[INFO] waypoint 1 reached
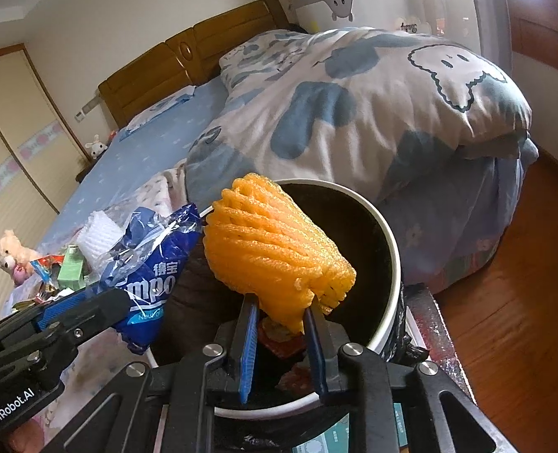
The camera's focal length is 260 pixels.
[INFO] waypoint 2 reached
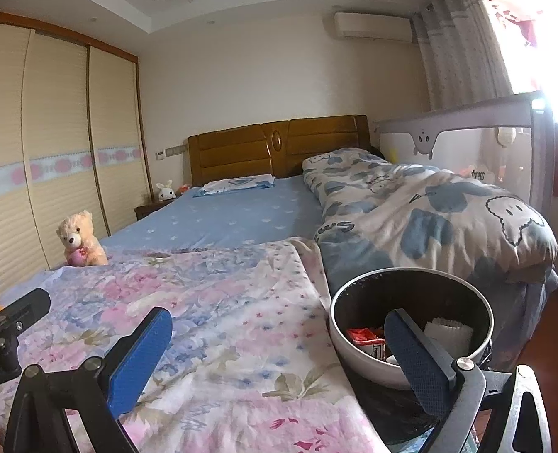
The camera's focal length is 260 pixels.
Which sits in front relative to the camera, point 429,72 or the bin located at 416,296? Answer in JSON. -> {"answer": "bin located at 416,296"}
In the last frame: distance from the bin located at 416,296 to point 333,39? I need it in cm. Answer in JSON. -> {"answer_cm": 267.4}
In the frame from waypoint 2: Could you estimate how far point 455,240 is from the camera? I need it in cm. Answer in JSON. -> {"answer_cm": 37.9}
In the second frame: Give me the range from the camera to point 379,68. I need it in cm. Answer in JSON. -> {"answer_cm": 208.5}
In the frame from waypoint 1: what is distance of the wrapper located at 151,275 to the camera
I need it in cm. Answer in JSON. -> {"answer_cm": 13.9}
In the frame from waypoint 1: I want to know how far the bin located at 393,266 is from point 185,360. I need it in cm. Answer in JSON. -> {"answer_cm": 12.1}
